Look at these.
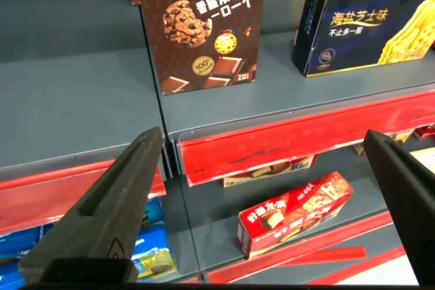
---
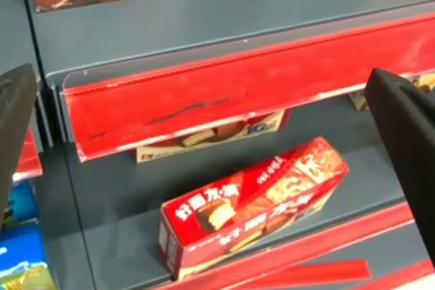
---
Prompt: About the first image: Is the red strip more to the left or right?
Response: right

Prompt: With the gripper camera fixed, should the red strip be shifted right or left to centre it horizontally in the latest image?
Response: left

